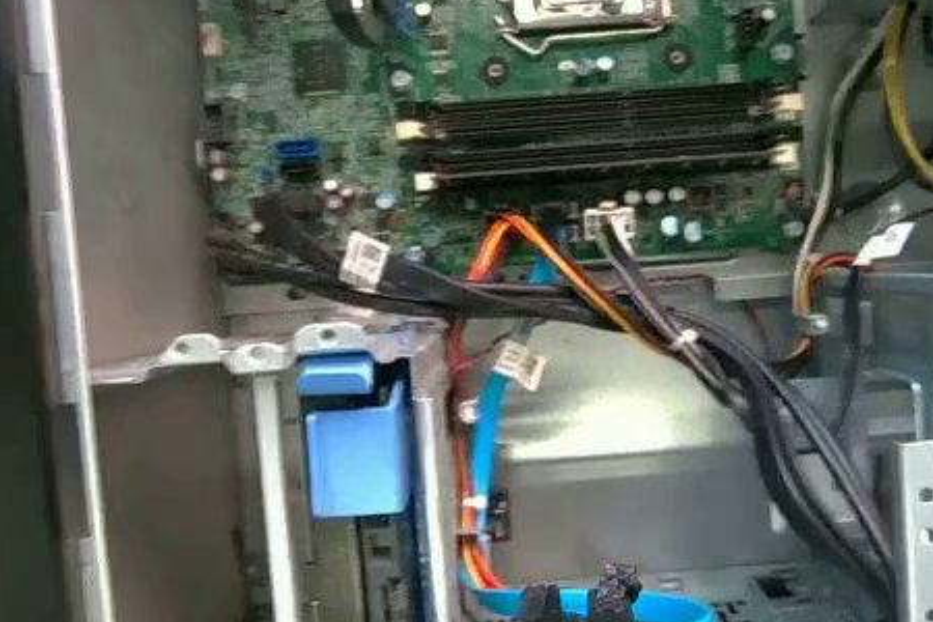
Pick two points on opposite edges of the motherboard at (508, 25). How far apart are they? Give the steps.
Real size: about 24.2 cm
Edges: (202, 35), (791, 17)
Apparent size = sqrt((791 - 202)^2 + (35 - 17)^2) = 589 px
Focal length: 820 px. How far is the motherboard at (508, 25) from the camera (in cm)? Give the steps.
Depth = focal length * real size / apparent size = 820 * 24.2 / 589 = 33.7 cm
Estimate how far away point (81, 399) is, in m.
0.190
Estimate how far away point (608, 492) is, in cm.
36.3
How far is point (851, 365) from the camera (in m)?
0.277
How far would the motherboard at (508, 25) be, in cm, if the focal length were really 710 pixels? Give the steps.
Depth = focal length * real size / apparent size = 710 * 24.2 / 589 = 29.2 cm
